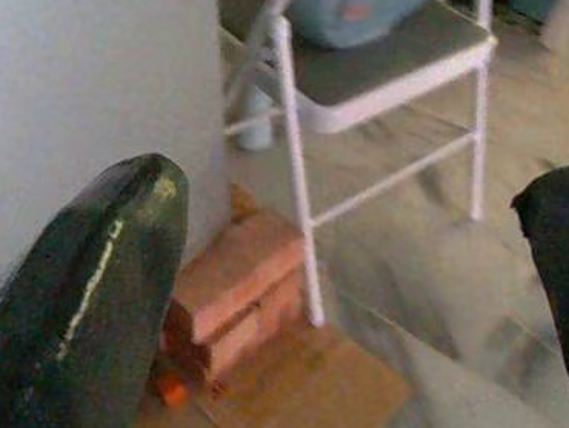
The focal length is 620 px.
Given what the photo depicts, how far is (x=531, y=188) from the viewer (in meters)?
0.10

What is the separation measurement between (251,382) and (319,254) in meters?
0.28

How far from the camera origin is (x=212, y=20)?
675 mm

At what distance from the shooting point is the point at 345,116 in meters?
0.82

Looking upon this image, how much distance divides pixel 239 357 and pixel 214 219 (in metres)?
0.22

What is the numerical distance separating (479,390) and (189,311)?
0.46 m

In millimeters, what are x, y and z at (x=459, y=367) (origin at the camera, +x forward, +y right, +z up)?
(991, 273, -238)

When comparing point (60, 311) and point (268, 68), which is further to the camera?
point (268, 68)

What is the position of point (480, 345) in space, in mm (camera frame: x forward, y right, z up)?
(1018, 316, -211)

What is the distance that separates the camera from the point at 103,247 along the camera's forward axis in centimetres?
7.2

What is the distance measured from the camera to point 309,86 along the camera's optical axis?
0.83 metres

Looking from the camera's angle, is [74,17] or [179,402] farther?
[179,402]

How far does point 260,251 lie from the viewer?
89.0 centimetres

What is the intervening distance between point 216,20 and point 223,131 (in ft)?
0.53

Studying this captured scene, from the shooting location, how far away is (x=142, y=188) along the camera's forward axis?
0.09 meters

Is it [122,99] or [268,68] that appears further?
[268,68]

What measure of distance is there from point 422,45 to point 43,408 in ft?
3.04

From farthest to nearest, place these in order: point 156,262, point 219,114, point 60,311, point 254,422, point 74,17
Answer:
point 254,422
point 219,114
point 74,17
point 156,262
point 60,311

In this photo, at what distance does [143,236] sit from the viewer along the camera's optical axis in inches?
3.25

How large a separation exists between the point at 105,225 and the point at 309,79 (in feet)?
2.58

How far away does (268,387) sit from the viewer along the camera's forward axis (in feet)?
3.13

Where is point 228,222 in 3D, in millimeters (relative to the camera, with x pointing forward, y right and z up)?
(895, -80, -12)

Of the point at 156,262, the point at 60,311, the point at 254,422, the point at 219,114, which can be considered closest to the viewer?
the point at 60,311
